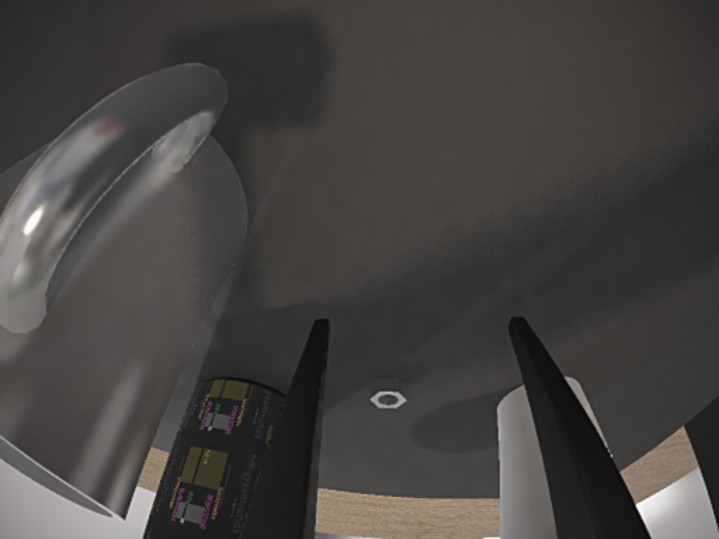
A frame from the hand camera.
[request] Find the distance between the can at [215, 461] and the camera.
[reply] 14.7 centimetres
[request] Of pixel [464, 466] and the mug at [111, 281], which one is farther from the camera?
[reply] pixel [464, 466]
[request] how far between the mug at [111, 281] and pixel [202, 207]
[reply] 3.9 centimetres
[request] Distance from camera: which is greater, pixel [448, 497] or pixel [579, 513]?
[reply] pixel [448, 497]
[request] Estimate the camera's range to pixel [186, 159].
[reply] 8.5 centimetres
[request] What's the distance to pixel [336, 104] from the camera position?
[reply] 9.9 centimetres
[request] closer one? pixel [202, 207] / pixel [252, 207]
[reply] pixel [202, 207]
